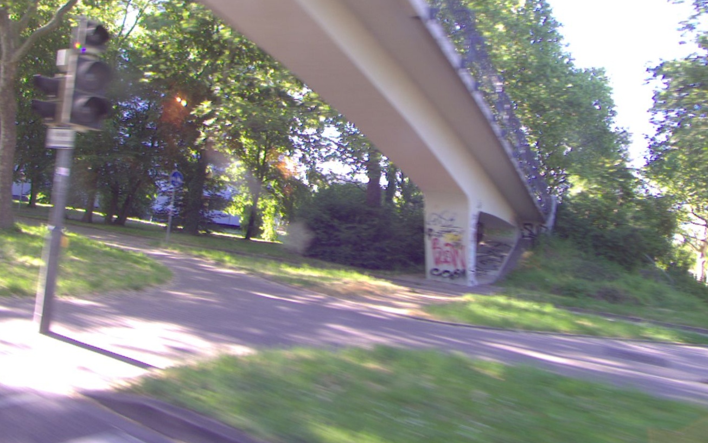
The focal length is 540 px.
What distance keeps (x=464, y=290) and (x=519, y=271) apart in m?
6.24

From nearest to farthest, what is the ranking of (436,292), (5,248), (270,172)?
(5,248)
(436,292)
(270,172)

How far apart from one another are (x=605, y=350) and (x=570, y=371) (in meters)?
2.32

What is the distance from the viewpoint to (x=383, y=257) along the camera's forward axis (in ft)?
69.1

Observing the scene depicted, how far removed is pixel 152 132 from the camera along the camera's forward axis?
30322 mm

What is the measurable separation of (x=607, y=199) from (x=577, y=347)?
18.2 meters

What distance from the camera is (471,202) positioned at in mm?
17955

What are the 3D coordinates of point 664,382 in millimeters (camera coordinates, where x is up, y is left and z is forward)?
(-2234, -4491, 7612)

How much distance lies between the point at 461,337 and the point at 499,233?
18478 mm

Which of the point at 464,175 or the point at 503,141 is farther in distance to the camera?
the point at 464,175

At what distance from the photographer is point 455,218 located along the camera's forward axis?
18207 mm

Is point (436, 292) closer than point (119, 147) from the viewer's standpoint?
Yes

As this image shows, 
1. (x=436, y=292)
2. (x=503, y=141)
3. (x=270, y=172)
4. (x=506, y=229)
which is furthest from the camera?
(x=270, y=172)

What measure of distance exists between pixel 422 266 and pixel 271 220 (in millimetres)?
17728

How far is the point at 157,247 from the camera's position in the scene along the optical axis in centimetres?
2022

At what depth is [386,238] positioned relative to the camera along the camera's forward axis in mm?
22142

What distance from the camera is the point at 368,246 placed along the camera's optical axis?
2139 cm

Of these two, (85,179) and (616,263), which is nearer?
(616,263)

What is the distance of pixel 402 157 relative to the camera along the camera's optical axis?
14.9m

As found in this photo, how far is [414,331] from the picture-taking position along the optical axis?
30.0ft

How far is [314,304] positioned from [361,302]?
1804 millimetres

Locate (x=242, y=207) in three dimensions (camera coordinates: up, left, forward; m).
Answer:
(0.84, 7.14, 34.45)

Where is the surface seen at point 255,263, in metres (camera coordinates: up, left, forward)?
(-1.37, 3.28, 17.94)
